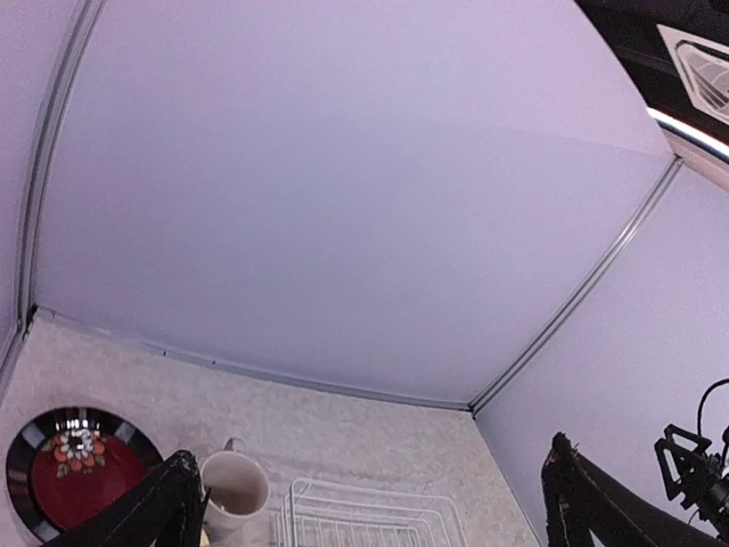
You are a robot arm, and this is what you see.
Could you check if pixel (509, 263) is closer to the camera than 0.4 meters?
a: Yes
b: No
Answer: b
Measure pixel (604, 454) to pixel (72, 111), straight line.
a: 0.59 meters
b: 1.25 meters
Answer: b
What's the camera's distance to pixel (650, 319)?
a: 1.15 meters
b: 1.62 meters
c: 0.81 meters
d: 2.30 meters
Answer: c
